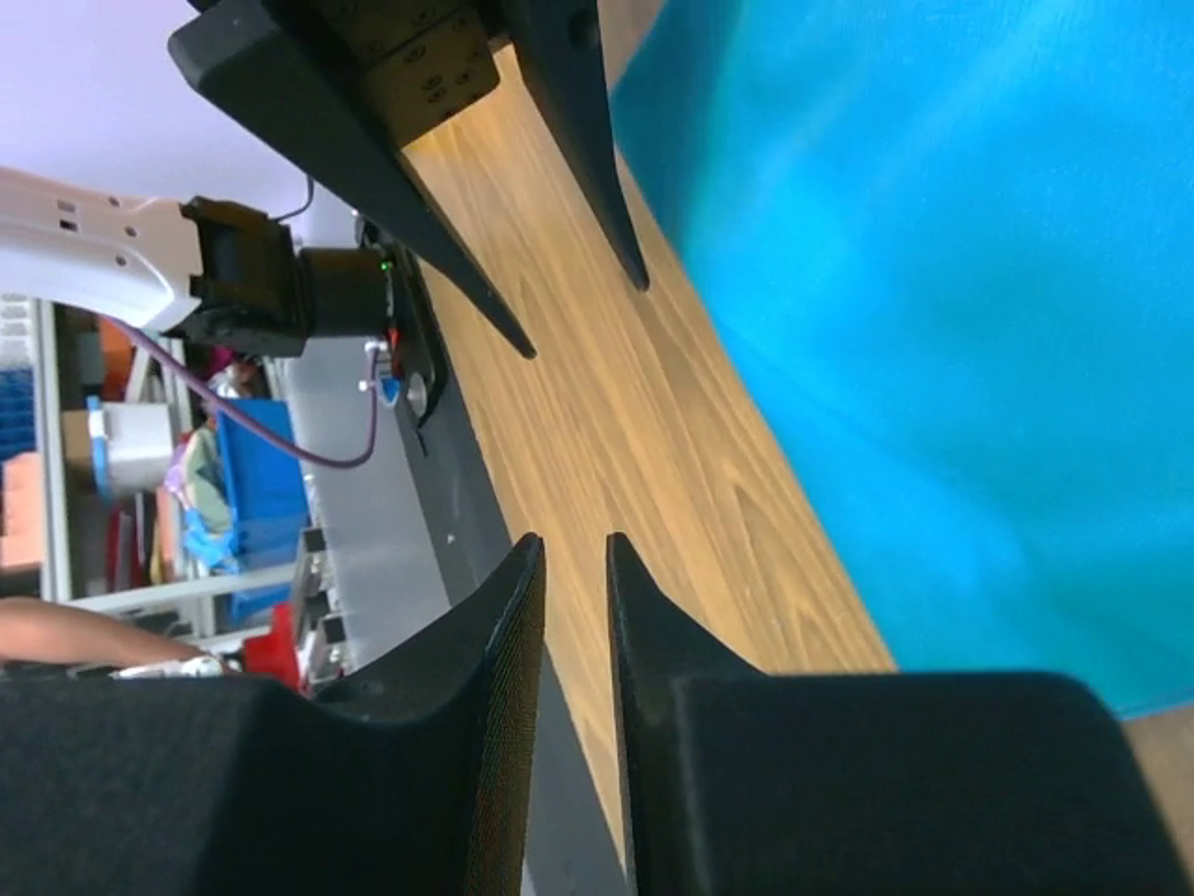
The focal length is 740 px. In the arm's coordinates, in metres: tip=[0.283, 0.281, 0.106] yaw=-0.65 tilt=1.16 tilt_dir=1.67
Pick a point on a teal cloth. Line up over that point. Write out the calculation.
Teal cloth: pixel (922, 206)
Where the gripper would land: (868, 496)
Error right in the picture: about 0.016 m
Error up in the picture: about 0.072 m
Picture right, in the arm's axes = (cos(yaw), sin(yaw)) = (cos(-0.65), sin(-0.65)) = (0.796, -0.605)
Picture up, in the arm's axes = (-sin(yaw), cos(yaw)) = (0.605, 0.796)
Move = error right * picture right + error up * picture up = 0.016 * (0.796, -0.605) + 0.072 * (0.605, 0.796) = (0.056, 0.048) m
Goal = tip + move = (0.283, 0.281) + (0.056, 0.048) = (0.339, 0.329) m
Length of the move = sqrt(0.056^2 + 0.048^2) = 0.074 m
Lined up to begin with (within 0.02 m)? 0.074 >= 0.02, so no
